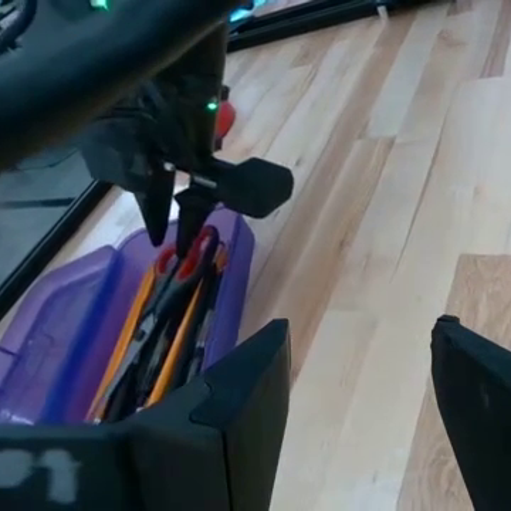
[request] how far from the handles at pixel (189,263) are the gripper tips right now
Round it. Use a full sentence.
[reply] From the end effector fingertips to the handles at pixel (189,263) it is 12 inches.
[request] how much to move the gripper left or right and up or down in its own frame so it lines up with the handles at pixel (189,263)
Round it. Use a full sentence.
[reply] In gripper coordinates, pointing the fingers straight at the handles at pixel (189,263) calls for a shift of 5 inches to the left and 3 inches down.
